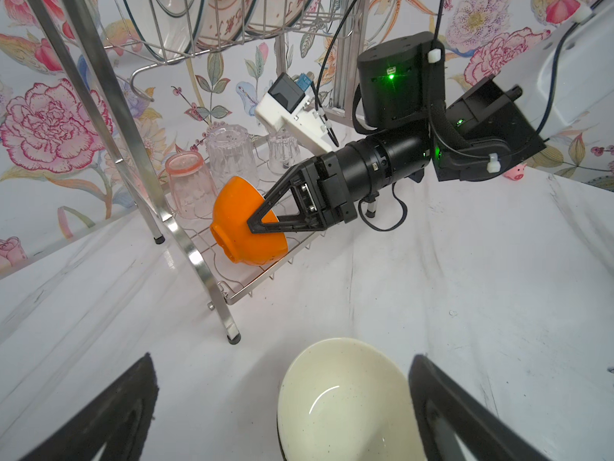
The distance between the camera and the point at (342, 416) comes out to 235 millimetres.
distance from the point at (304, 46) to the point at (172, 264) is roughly 650 millimetres
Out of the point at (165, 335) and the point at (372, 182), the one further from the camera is the point at (165, 335).
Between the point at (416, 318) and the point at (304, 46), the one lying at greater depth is the point at (304, 46).
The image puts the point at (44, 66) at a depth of 349 millimetres.
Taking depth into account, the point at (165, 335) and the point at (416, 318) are 325 millimetres apart.
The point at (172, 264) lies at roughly 401 millimetres from the camera.
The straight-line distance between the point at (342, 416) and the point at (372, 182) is 206 millimetres.
